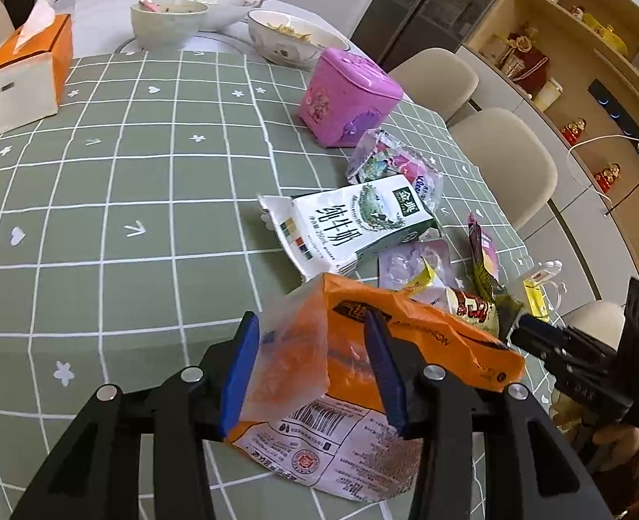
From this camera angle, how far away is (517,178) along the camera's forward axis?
2.432 ft

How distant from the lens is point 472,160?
838mm

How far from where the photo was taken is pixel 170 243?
0.176m

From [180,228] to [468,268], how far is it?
11.61 inches

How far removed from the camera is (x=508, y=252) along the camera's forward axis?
0.379m

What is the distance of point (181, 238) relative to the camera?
0.181 m

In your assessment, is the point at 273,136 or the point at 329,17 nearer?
the point at 273,136

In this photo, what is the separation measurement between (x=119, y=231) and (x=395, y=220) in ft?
0.695

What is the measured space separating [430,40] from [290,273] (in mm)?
1540

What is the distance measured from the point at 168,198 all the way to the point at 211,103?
0.458 ft

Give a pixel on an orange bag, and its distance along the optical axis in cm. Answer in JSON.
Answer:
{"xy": [440, 347], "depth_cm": 13.5}

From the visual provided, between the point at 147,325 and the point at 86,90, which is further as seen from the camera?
the point at 86,90

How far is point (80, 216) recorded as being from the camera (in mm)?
152

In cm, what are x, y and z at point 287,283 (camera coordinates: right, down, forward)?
(-2.2, 1.6, 19.9)

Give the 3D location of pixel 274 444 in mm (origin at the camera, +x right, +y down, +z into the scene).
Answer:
(-25, 105, 142)

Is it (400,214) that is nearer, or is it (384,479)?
(384,479)

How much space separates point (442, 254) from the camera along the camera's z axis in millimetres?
279

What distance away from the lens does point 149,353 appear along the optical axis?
0.139 metres
